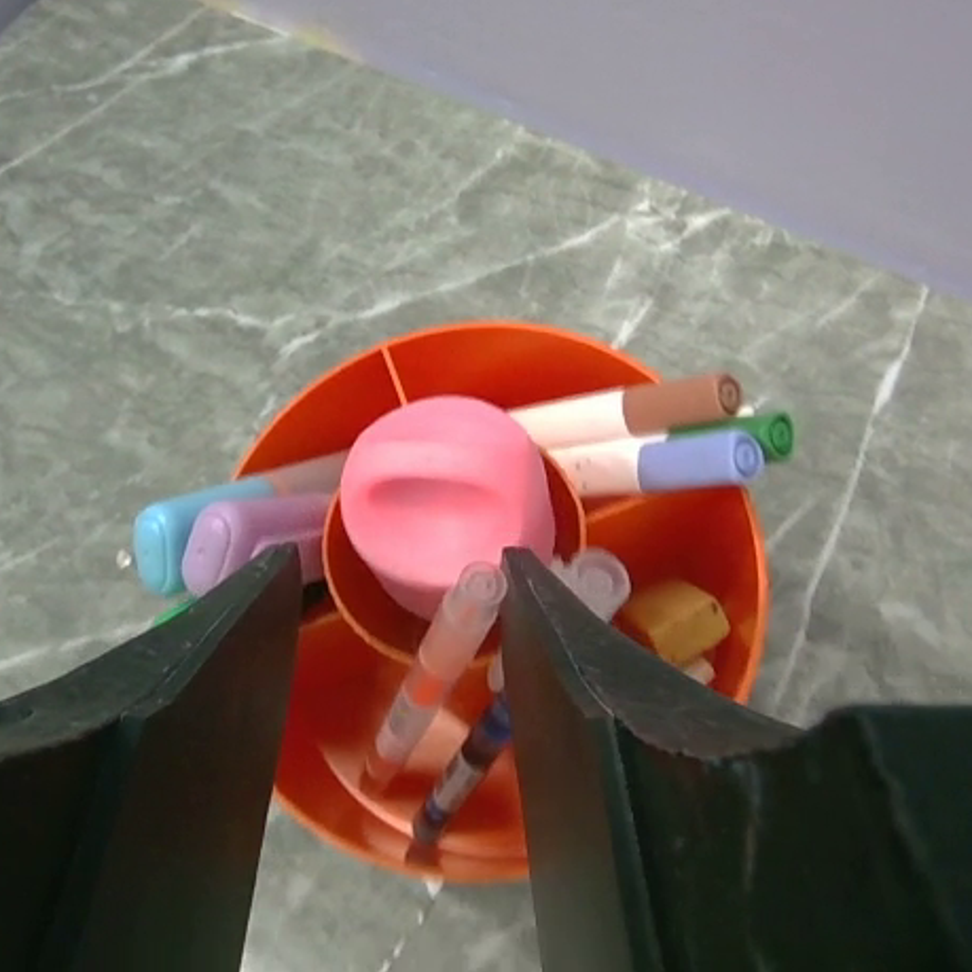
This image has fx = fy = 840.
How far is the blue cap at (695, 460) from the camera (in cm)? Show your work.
Actual size: about 3.0 cm
Opposite edges: (639, 466), (763, 454)
Apparent size = sqrt((763 - 639)^2 + (466 - 454)^2) = 125 px
Distance from the camera = focal length * actual size / apparent size = 840 * 3.0 / 125 = 20.2 cm
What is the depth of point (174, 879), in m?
0.081
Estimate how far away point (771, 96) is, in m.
0.311
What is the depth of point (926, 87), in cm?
27.2
